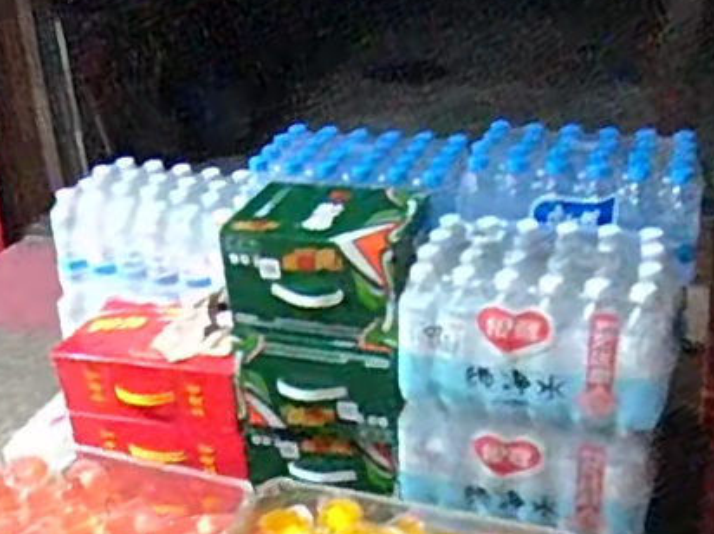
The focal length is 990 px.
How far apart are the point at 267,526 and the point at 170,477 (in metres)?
0.126

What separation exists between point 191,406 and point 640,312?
0.740 meters

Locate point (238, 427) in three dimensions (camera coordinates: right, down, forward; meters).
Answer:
(-0.195, 0.263, 1.617)

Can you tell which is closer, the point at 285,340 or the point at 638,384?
the point at 638,384

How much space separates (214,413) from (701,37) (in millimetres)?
1831

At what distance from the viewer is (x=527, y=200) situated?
4.846ft

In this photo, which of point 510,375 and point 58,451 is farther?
point 58,451

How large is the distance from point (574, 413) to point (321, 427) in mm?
415

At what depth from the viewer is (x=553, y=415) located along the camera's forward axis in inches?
53.57

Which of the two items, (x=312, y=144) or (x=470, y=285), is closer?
(x=470, y=285)

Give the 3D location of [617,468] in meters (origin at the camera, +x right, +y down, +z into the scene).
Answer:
(0.372, 0.288, 1.400)

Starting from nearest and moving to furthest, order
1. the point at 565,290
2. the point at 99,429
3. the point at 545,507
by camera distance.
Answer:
the point at 565,290
the point at 545,507
the point at 99,429

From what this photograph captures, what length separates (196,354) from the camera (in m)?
1.614

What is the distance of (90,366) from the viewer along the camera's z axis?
5.381 ft

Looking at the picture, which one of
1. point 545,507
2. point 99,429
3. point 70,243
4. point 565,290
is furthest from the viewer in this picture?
point 70,243

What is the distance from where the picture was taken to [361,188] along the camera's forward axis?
1.582m

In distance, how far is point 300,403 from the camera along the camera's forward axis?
5.063ft

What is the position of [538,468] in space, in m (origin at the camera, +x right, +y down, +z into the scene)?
(0.261, 0.291, 1.413)

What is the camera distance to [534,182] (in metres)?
1.475

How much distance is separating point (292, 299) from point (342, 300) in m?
0.079

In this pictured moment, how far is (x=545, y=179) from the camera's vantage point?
4.849ft

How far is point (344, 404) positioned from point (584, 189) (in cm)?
48.8

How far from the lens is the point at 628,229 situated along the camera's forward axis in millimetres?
1440
